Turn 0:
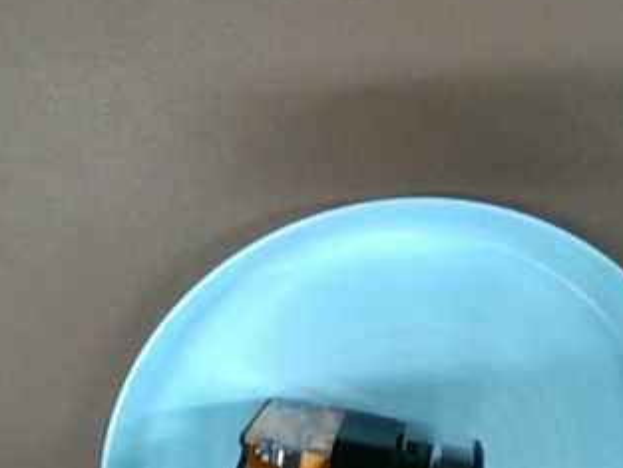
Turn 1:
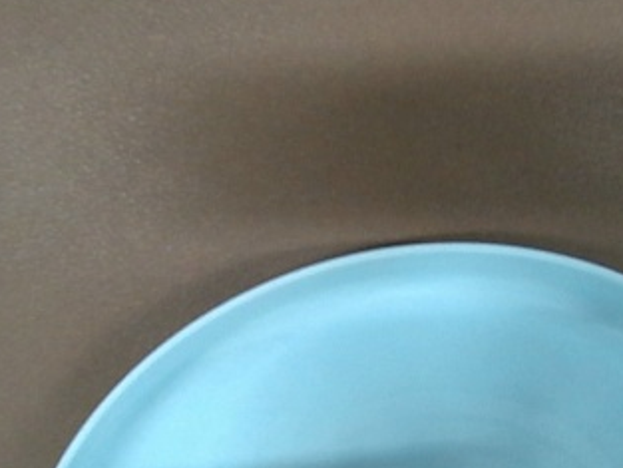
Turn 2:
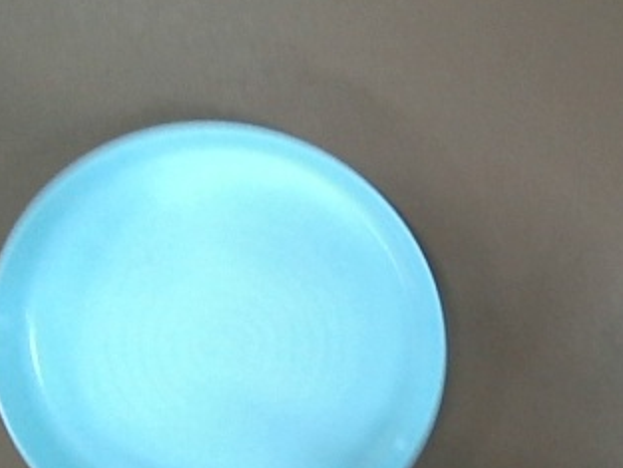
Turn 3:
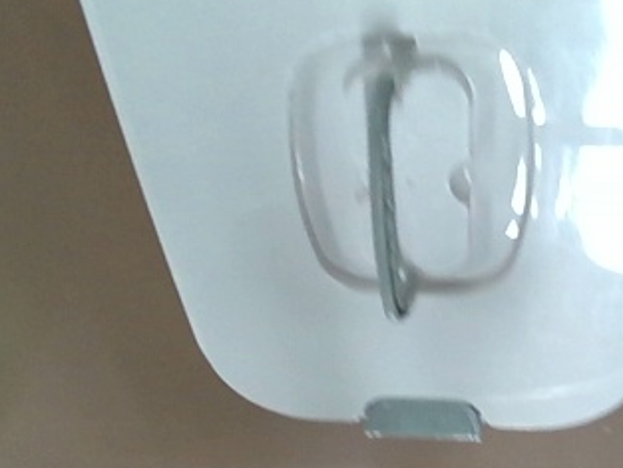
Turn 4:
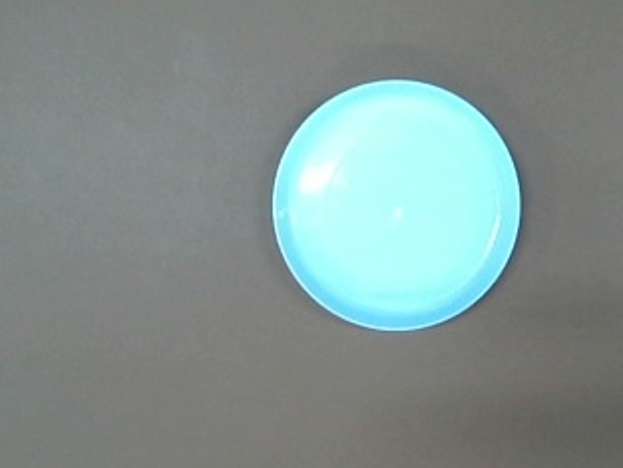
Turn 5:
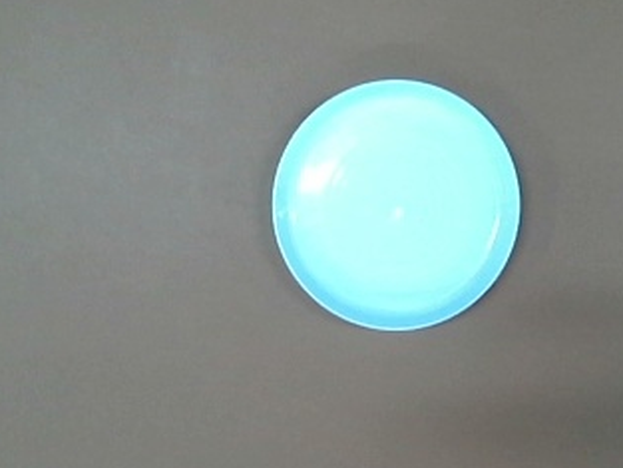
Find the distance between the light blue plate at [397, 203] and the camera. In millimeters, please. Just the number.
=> 593
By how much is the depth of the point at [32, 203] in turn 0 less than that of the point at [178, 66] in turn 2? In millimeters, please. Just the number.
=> 89
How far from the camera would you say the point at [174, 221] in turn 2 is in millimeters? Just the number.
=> 323
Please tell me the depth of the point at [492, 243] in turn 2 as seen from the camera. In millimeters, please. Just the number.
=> 329
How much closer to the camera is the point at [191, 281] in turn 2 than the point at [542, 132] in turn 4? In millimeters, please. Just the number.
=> 261
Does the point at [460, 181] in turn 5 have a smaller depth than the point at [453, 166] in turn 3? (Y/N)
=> N.
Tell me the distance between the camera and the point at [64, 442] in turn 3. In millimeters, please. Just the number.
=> 758
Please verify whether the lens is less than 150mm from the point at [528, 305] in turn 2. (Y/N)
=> N.
